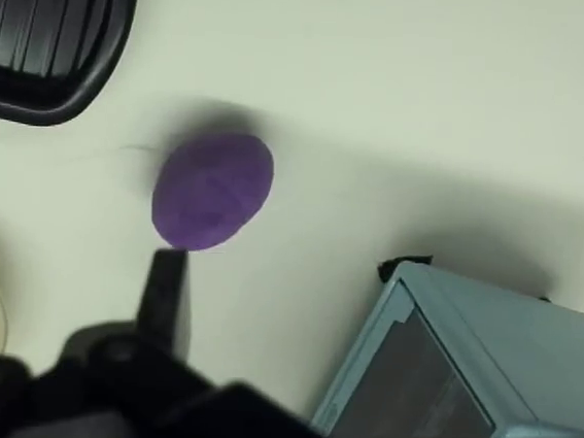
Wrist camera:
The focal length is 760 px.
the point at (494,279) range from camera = 62.2 centimetres
